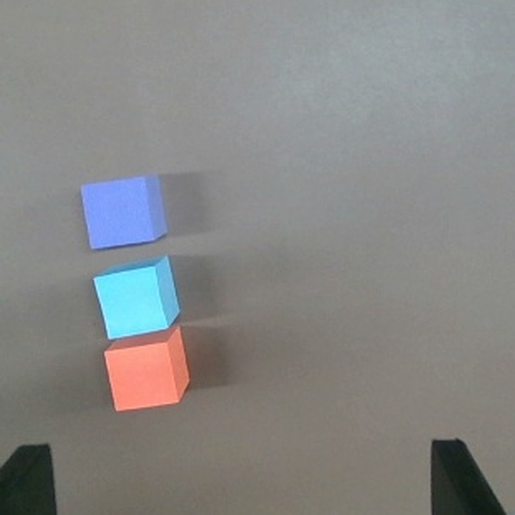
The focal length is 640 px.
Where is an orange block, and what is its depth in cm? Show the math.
Position in the image: (146, 365)
Edge pixels: (141, 335), (155, 405)
Span in pixels = sqrt((155 - 141)^2 + (405 - 335)^2) = 71 px
Real span: about 6.7 cm
Distance = focal length * real span / span in pixels = 640 * 6.7 / 71 = 60.4 cm
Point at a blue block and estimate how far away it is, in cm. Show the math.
Position in the image: (136, 292)
Edge pixels: (102, 305), (175, 290)
Span in pixels = sqrt((175 - 102)^2 + (305 - 290)^2) = 75 px
Real span: about 7.1 cm
Distance = focal length * real span / span in pixels = 640 * 7.1 / 75 = 60.6 cm
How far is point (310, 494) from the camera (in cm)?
68.0
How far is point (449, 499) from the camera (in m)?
0.134
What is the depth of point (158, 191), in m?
0.630
